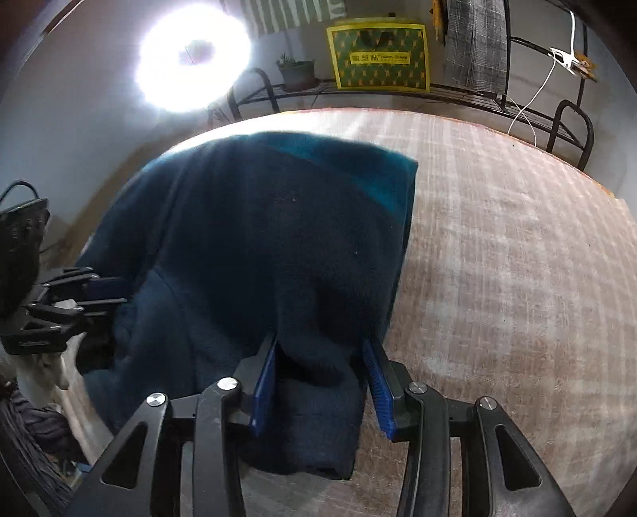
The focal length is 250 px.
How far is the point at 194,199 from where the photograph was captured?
134 millimetres

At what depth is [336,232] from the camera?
11.8 centimetres

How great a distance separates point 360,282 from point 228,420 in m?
0.081

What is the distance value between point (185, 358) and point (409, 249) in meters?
0.182

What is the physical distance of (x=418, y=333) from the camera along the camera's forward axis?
0.518ft

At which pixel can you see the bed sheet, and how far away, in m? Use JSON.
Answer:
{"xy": [517, 278], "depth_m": 0.159}

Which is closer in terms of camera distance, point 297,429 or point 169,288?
point 297,429

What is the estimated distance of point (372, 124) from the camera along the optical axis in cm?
30.2

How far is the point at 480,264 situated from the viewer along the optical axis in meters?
0.173

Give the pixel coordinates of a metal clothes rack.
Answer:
(557, 111)

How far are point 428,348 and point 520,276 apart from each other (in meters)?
0.112

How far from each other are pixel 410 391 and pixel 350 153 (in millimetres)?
134

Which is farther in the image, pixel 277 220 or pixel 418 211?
pixel 418 211

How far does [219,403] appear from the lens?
66mm

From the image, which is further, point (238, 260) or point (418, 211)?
point (418, 211)

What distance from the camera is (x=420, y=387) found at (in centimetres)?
7.9

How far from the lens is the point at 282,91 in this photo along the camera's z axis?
88.6 centimetres

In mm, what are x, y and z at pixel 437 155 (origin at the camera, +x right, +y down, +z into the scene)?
(148, -150, 251)

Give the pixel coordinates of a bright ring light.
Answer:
(191, 55)

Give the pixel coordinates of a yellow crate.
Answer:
(378, 55)

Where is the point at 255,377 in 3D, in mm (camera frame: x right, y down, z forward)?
(-23, 37, 83)

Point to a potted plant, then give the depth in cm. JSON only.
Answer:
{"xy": [296, 71], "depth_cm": 76.6}
